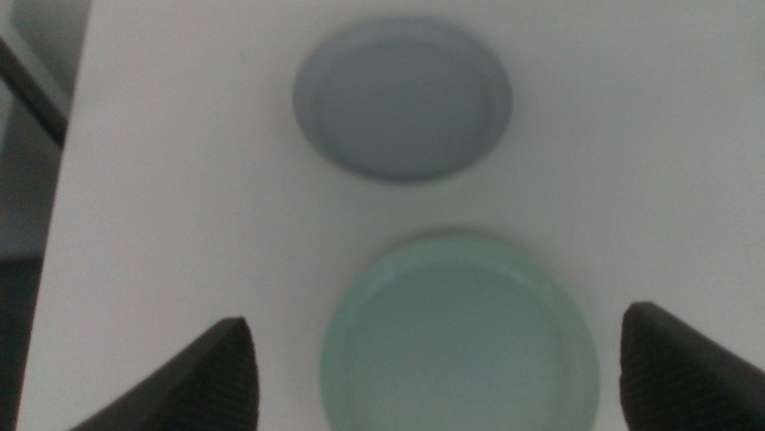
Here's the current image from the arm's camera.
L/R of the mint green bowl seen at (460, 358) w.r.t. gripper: right
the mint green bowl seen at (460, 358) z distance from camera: 42.1 cm
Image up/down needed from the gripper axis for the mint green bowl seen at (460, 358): down
